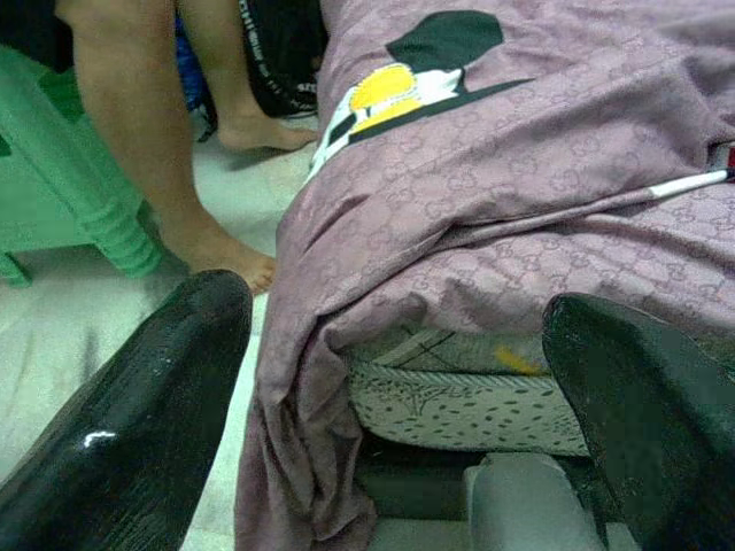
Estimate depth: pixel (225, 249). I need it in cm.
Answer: About 81.1 cm.
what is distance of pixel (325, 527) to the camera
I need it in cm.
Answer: About 49.9 cm.
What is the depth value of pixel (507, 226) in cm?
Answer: About 25.6 cm.
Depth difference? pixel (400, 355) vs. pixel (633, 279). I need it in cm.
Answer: About 6.6 cm.
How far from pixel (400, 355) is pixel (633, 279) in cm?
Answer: About 14.0 cm.
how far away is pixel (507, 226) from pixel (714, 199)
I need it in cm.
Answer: About 11.1 cm.
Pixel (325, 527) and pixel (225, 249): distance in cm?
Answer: About 48.7 cm.
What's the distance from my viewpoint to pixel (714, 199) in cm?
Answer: About 24.8 cm.
